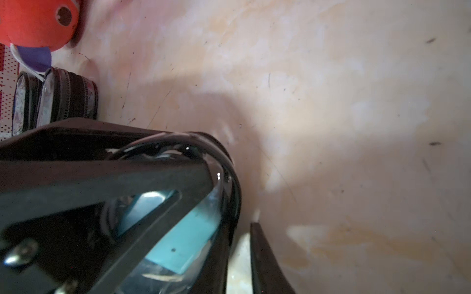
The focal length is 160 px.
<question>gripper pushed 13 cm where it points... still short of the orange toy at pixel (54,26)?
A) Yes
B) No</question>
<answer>A</answer>
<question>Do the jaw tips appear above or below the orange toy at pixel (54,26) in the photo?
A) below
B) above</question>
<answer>A</answer>
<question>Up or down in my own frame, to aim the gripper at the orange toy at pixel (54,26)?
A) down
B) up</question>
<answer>B</answer>
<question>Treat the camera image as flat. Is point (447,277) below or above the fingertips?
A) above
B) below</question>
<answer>B</answer>
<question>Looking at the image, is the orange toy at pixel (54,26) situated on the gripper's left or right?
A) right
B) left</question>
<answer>B</answer>
